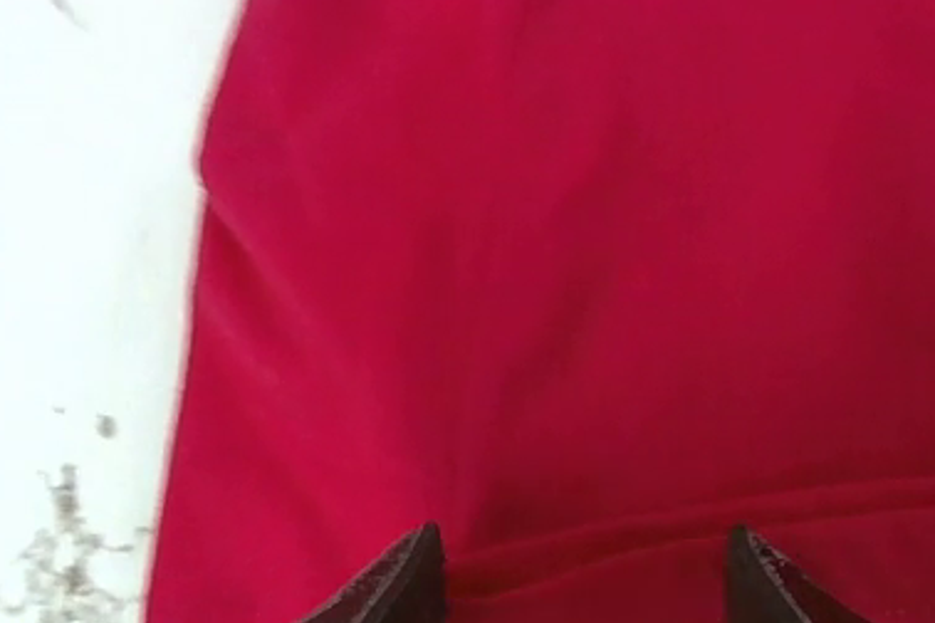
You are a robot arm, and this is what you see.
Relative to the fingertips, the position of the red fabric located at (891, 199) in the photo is higher.
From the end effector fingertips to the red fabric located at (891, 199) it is 7.7 cm.
